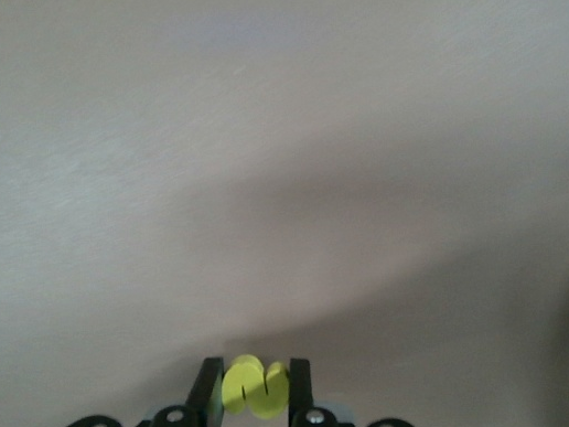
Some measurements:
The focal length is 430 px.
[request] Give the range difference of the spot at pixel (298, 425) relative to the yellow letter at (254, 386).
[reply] -0.035 meters
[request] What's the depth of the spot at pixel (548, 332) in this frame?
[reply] 0.180 meters
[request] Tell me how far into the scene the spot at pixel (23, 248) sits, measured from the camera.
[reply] 0.175 meters
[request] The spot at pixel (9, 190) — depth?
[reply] 0.173 meters
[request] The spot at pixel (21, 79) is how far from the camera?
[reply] 0.170 meters
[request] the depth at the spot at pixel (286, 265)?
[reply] 0.177 meters
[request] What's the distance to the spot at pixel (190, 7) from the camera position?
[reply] 0.169 meters
